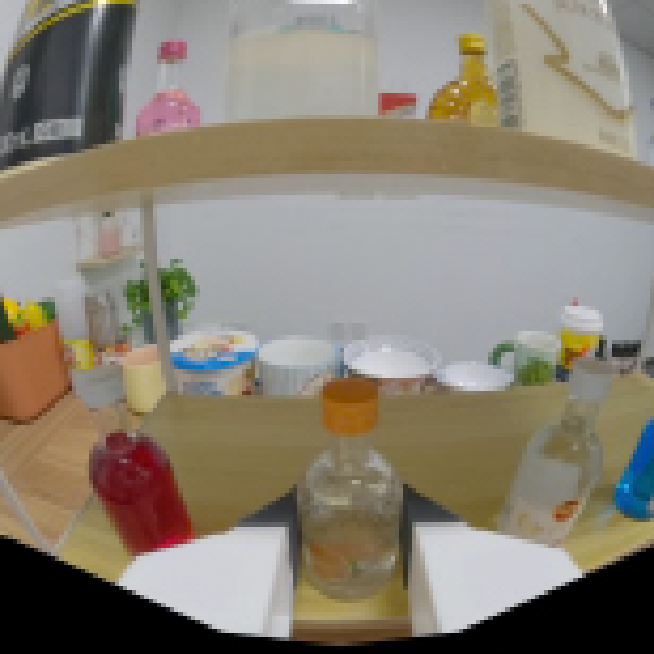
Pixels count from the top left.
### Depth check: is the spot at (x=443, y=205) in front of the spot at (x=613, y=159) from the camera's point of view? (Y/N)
N

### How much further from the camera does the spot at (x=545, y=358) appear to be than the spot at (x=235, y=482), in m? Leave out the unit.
0.335

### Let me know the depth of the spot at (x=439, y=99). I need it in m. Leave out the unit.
0.173

